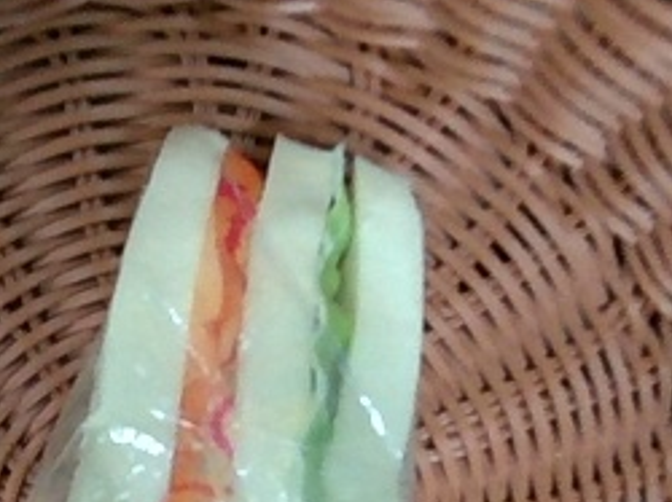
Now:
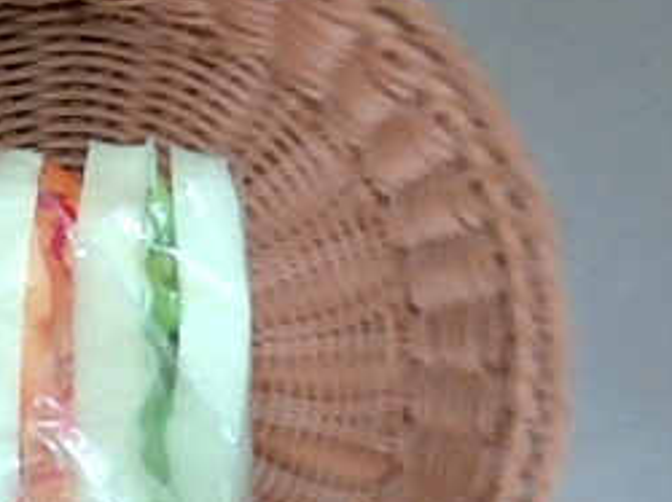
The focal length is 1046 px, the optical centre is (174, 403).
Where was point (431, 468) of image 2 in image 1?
out of view
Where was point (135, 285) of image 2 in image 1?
moved
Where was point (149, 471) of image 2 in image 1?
moved
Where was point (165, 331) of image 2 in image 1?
moved
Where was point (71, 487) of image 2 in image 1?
moved
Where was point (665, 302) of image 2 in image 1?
out of view
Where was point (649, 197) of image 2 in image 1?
out of view
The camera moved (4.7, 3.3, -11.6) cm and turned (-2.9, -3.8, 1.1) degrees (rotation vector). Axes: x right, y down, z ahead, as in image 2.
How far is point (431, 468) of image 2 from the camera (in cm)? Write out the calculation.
In image 1: out of view, so can't triangulate
Estimated depth: about 32.2 cm
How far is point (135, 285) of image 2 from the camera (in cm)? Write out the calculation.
In image 1: it moved, so can't triangulate
Estimated depth: about 15.4 cm
